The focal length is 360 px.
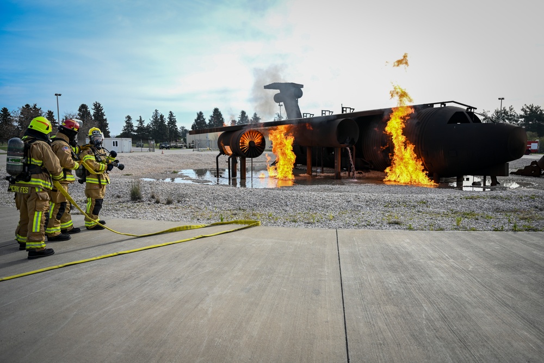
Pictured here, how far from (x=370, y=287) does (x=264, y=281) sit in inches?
45.4

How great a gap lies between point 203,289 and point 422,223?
16.4 feet

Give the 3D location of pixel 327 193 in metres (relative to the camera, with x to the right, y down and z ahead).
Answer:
(1.65, 0.35, 10.52)

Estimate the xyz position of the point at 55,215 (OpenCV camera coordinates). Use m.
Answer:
(-3.58, 0.57, 5.86)

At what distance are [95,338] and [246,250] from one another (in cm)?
254

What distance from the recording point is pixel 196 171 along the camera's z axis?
960 inches

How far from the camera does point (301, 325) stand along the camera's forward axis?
3010 mm

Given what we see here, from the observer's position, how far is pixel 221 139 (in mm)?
19688

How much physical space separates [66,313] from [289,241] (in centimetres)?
321

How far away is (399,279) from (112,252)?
12.6 feet

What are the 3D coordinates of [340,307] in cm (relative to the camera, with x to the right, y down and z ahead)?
(64, 118, 333)

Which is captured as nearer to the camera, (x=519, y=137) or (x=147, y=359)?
(x=147, y=359)

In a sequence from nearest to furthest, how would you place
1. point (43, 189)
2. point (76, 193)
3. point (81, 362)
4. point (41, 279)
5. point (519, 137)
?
point (81, 362), point (41, 279), point (43, 189), point (76, 193), point (519, 137)

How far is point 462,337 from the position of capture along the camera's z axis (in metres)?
2.80

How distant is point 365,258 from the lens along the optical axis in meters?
4.72

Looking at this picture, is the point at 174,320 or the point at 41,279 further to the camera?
the point at 41,279

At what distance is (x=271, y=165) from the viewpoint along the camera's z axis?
2738cm

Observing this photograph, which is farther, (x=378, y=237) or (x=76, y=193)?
(x=76, y=193)

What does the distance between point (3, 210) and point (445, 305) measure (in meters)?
9.40

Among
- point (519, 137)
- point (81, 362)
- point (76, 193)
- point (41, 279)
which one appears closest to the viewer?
point (81, 362)

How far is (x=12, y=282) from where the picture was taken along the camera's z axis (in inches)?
158

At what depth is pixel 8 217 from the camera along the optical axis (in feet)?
24.5

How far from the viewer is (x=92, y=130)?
6.89 meters
